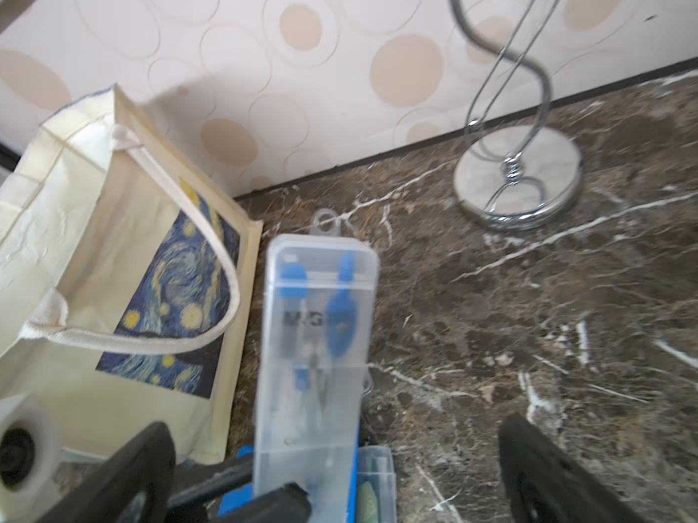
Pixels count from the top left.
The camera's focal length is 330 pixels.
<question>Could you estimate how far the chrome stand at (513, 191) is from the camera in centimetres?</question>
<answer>40.2 centimeters</answer>
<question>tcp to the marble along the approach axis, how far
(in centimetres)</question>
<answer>18.6 centimeters</answer>
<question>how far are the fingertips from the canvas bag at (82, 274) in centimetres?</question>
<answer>28.1 centimeters</answer>
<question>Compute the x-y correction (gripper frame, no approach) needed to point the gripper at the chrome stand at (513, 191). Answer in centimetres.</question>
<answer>21.2 centimeters to the right, 3.6 centimeters down</answer>
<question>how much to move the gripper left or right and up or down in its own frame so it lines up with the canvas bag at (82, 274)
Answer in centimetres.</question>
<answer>21.2 centimeters to the left, 5.6 centimeters down</answer>
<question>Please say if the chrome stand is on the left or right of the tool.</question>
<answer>right</answer>
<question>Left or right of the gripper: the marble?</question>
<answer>right</answer>
